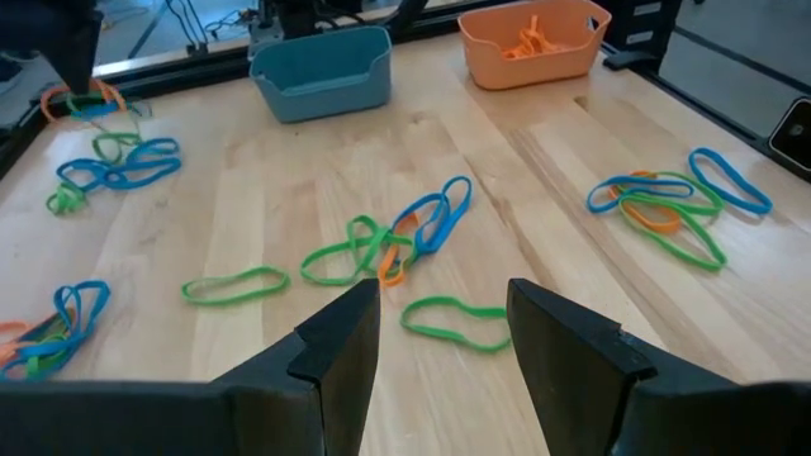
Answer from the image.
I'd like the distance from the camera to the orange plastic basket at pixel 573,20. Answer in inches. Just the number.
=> 19.2
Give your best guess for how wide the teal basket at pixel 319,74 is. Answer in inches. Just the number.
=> 5.6
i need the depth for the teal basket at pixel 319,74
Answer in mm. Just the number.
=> 516
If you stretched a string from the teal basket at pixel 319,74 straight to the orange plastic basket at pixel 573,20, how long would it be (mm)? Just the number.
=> 315
